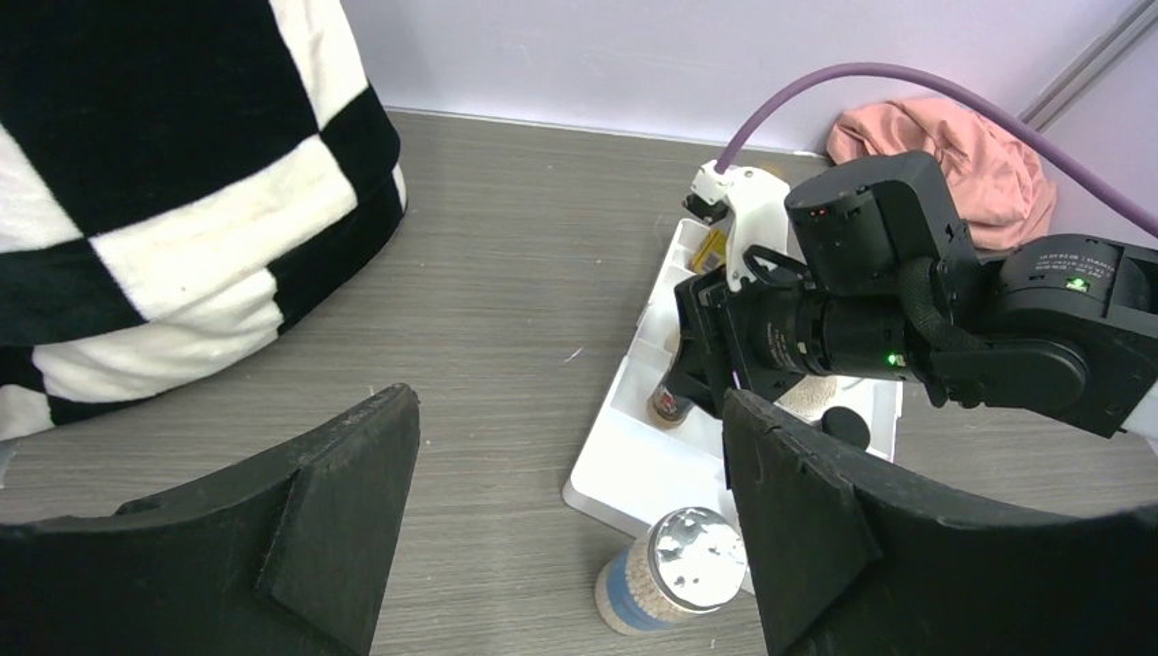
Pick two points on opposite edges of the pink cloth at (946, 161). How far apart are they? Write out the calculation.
Actual size: about 30.1 cm
Endpoints: (859, 109), (1047, 221)
Size in pixels = sqrt((1047 - 859)^2 + (221 - 109)^2) = 219 px
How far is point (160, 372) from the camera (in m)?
0.407
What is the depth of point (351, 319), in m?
0.538
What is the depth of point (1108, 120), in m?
0.755
